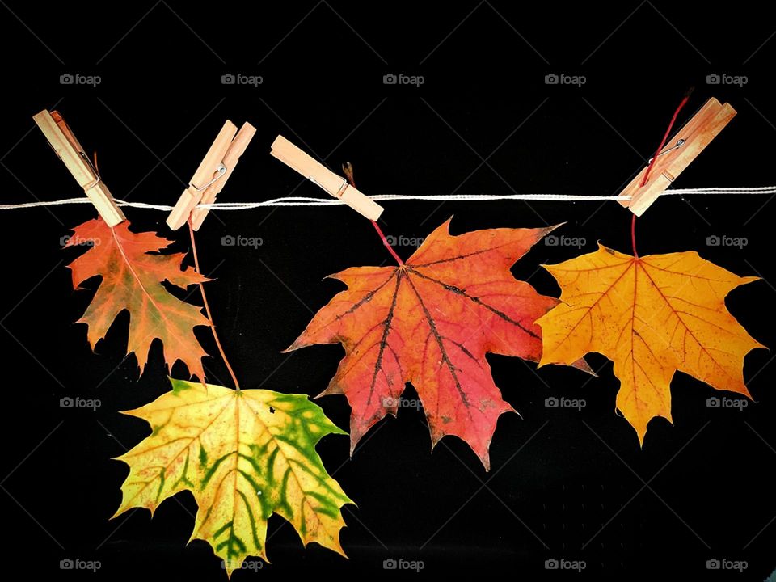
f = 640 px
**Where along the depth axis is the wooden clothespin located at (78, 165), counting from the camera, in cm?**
Around 32.3 centimetres

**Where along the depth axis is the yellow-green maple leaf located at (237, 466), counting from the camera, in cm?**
Around 35.7 centimetres

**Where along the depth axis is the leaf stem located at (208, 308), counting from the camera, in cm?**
Around 35.8 centimetres

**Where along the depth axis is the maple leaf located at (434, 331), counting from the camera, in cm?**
Around 33.9 centimetres

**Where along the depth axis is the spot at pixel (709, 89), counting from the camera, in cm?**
Around 36.0 centimetres

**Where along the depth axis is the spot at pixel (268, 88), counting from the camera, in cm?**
Around 36.7 centimetres

